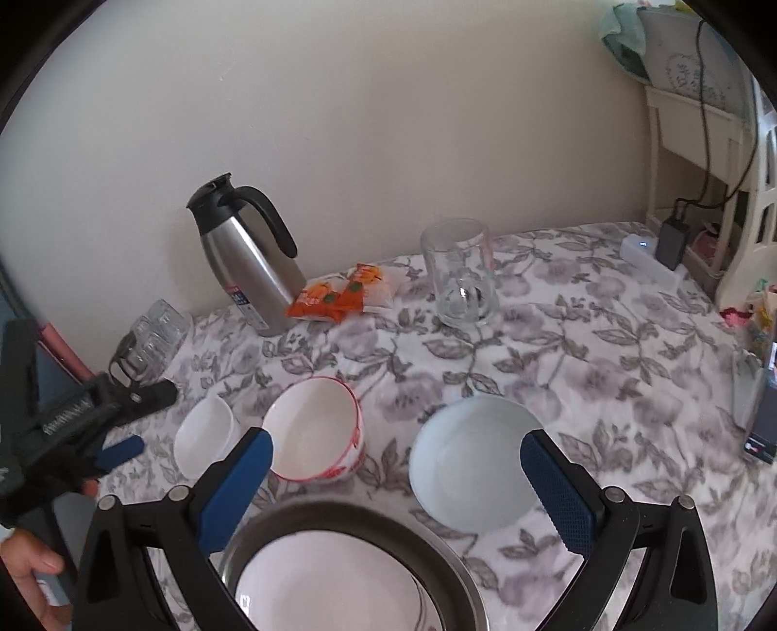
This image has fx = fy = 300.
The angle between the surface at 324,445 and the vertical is 90°.
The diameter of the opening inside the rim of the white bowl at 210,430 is 4 inches.
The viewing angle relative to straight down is 49°.
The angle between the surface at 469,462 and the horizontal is 12°.
